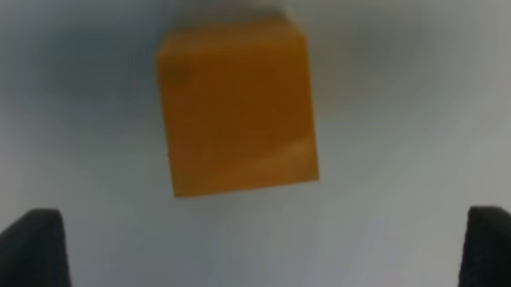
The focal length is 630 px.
[request] How wide should I open the fingers to get around the orange block?
[reply] approx. 38 millimeters
[request] i need the depth for the orange block
[reply] approx. 162 millimeters
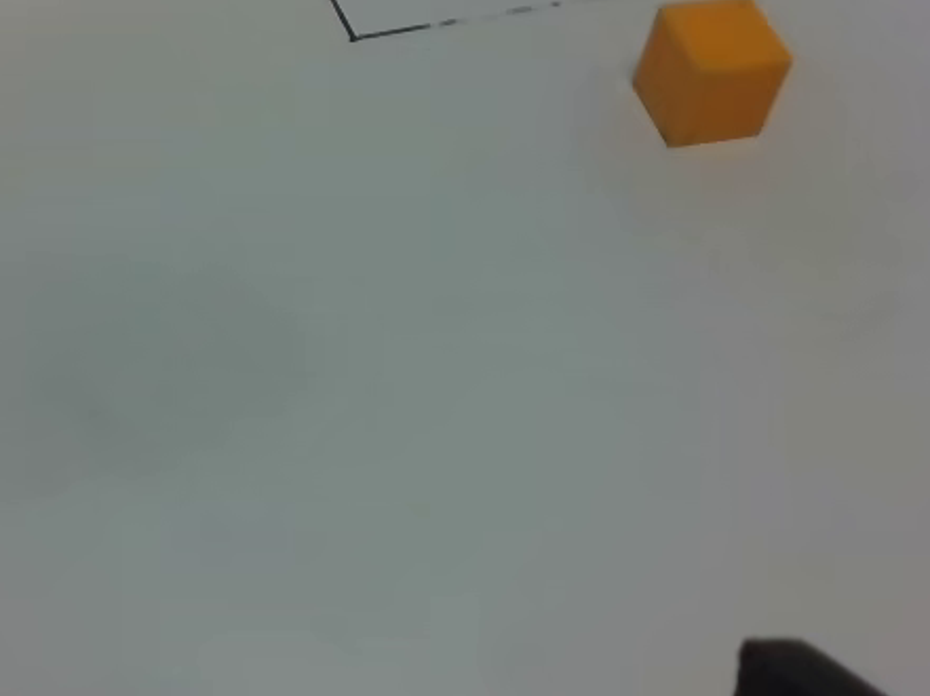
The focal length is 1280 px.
[request] i need the depth for the orange block
[reply] approx. 482 millimeters
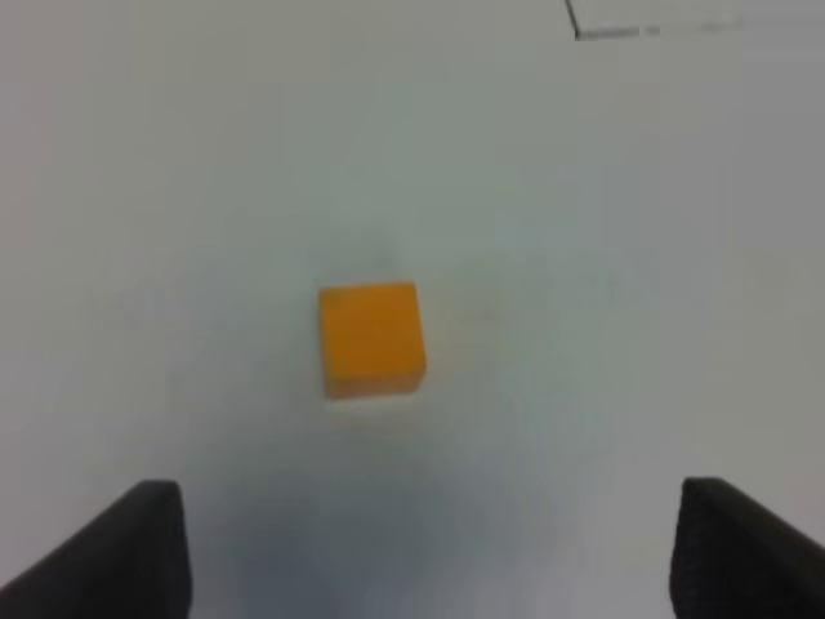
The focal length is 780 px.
[request] i need the depth for the orange block
[reply] approx. 309 millimeters
